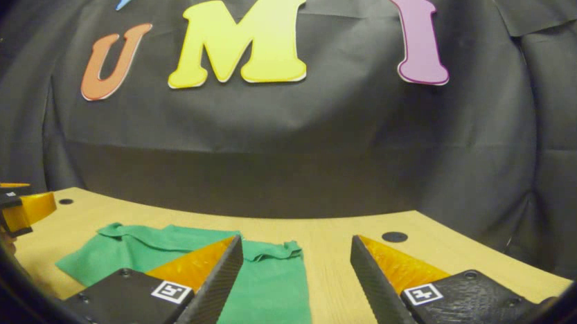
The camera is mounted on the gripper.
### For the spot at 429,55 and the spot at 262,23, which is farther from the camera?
the spot at 262,23

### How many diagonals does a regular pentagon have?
A regular pentagon has five diagonals.

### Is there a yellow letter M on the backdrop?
Yes, there is.

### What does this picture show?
It shows gripper fingers in front of a green cloth on a pale wooden table, with a black backdrop decorated with large letters.

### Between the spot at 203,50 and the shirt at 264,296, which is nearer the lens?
the shirt at 264,296

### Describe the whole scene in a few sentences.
A green cloth, which looks like a piece of clothing, lies partly folded on a light wooden table. Black and orange gripper fingers reach in from the bottom of the view, and part of another similar device shows at the left edge. Behind the table hangs a dark sheet with colourful letters on it.

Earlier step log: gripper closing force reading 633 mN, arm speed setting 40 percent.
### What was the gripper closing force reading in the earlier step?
The gripper closing force reading was 633 mN.

